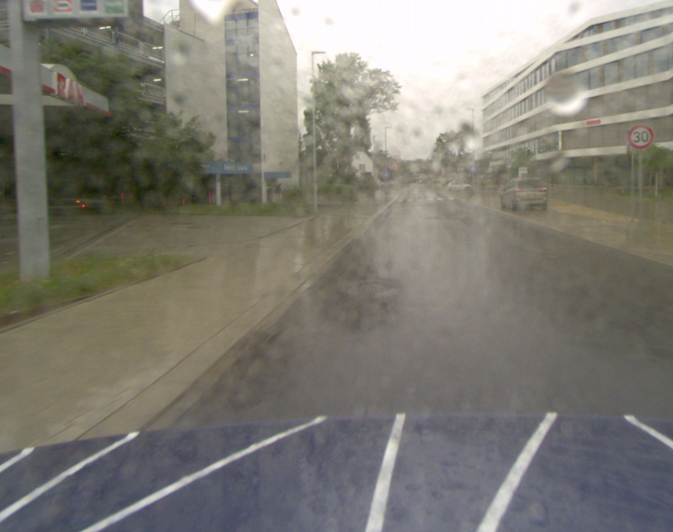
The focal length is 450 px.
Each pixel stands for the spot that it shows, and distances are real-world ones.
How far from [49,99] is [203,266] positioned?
1417cm

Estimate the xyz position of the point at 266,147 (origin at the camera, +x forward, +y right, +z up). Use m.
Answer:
(41.25, -6.21, 10.97)

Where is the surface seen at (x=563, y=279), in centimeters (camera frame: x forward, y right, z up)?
(721, 386, -25)

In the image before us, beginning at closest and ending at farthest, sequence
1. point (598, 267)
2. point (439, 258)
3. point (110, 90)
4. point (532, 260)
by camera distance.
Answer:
1. point (598, 267)
2. point (532, 260)
3. point (439, 258)
4. point (110, 90)

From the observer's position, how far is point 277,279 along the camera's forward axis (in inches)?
325

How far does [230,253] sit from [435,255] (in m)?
5.04

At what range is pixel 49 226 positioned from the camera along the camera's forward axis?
19.3 meters

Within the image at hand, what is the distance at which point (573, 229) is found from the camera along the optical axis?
14.1 m

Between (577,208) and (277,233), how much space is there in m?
18.1

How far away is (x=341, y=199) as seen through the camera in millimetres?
40268

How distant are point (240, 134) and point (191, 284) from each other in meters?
36.5

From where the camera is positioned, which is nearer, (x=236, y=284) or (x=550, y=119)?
(x=236, y=284)

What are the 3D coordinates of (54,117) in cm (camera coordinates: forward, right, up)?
(2149, -1259, 684)

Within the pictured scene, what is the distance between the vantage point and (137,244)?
13.7 metres

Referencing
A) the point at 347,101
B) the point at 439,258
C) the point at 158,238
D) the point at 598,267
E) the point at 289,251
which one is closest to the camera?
the point at 598,267

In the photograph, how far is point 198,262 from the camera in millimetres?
10399

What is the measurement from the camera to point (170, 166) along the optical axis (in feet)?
89.6

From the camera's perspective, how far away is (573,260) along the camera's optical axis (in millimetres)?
8727

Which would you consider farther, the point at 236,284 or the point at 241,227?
the point at 241,227

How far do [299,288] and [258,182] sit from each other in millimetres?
35847

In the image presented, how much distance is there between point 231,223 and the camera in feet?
64.6

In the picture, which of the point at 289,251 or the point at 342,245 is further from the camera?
the point at 342,245

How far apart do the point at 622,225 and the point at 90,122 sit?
1038 inches
